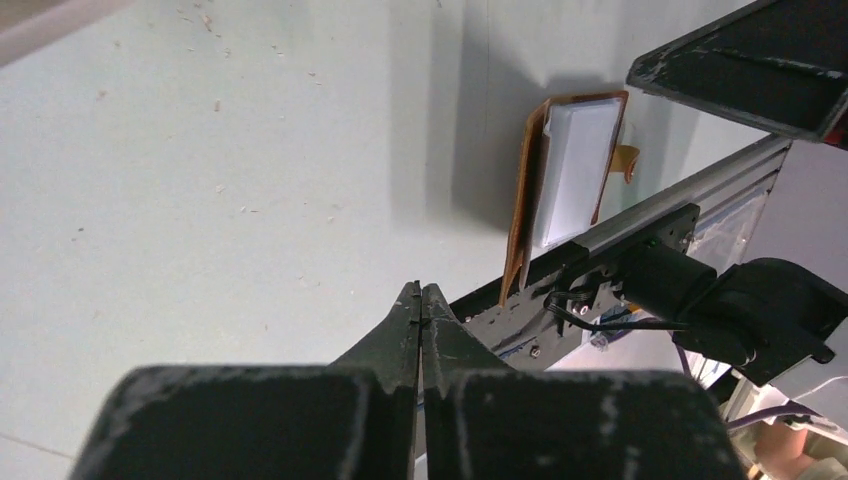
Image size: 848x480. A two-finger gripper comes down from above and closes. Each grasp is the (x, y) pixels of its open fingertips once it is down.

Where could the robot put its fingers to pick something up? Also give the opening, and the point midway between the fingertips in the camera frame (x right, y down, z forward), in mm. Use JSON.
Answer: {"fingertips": [[604, 184], [643, 154]], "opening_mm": 48, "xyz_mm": [155, -57, 337]}

